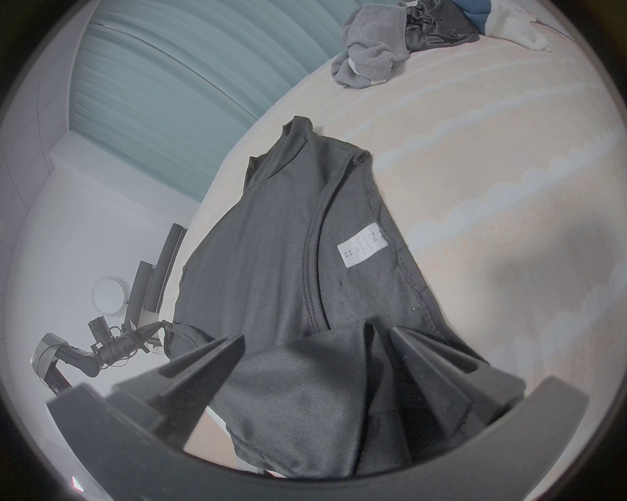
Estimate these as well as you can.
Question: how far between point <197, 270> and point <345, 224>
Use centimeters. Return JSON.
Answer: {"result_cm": 38.1}

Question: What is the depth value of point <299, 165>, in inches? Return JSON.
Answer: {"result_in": 8.4}

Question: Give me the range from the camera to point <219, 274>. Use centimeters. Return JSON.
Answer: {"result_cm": 24.8}

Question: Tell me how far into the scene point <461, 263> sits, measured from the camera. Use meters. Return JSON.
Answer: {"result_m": 0.068}

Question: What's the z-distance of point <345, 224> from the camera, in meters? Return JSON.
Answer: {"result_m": 0.125}

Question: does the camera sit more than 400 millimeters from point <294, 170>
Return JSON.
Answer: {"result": false}

